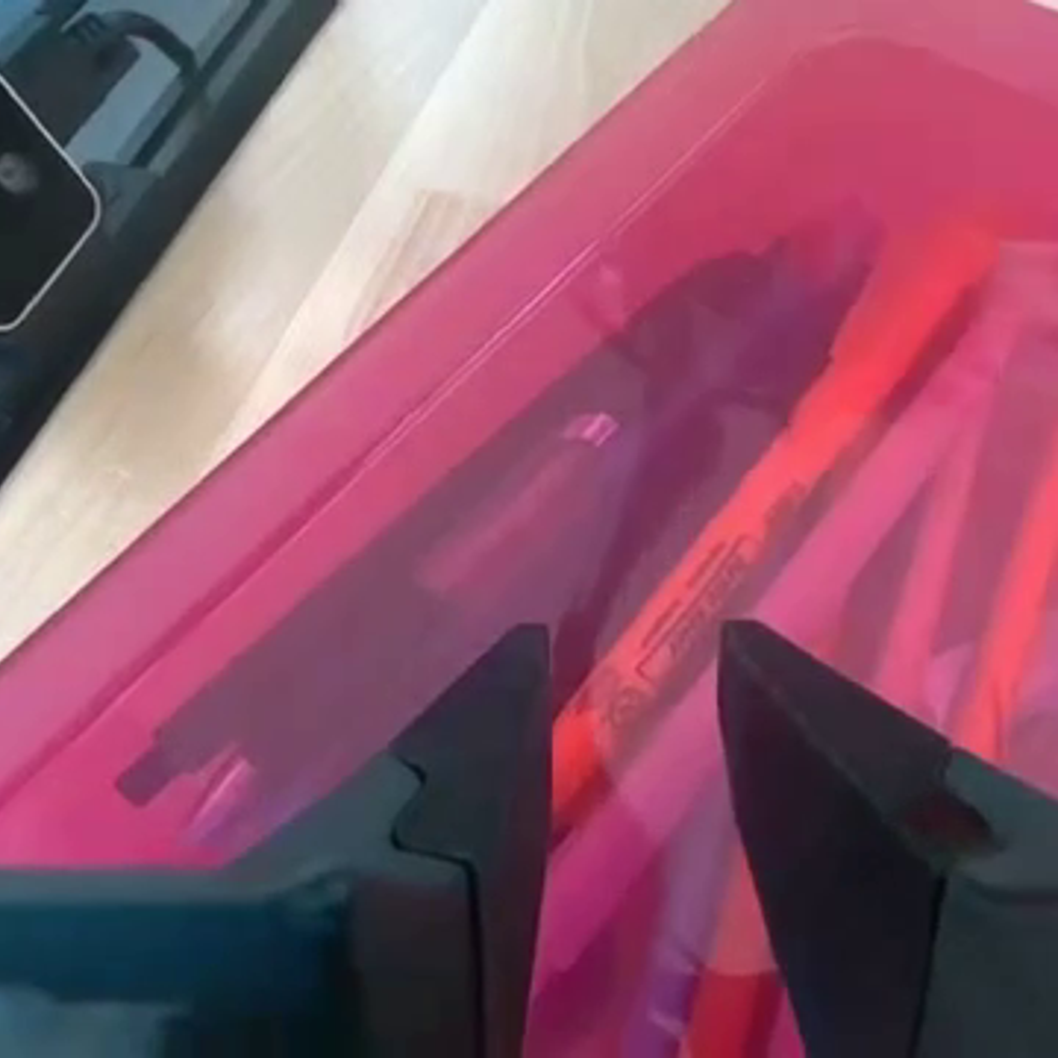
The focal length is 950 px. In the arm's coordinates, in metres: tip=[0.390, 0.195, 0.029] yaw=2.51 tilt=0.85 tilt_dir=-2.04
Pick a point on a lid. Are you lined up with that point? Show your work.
Lid: at (947, 365)
Where the gripper would land if lowered straight down: (663, 760)
Error right in the picture ≈ 0.052 m
Error up in the picture ≈ 0.066 m
Picture right, in the arm's axes = (cos(yaw), sin(yaw)) = (cos(2.51), sin(2.51)) = (-0.807, 0.590)
Picture up, in the arm's axes = (-sin(yaw), cos(yaw)) = (-0.590, -0.807)
Move = error right · picture right + error up · picture up = 0.052 · (-0.807, 0.590) + 0.066 · (-0.590, -0.807) = (-0.081, -0.023) m
Goal = tip + move = (0.390, 0.195) + (-0.081, -0.023) = (0.309, 0.172) m
Distance to move = √((-0.081)² + (-0.023)²) = 0.084 m
Lined up (within 0.02 m)? 0.084 ≥ 0.02, so no
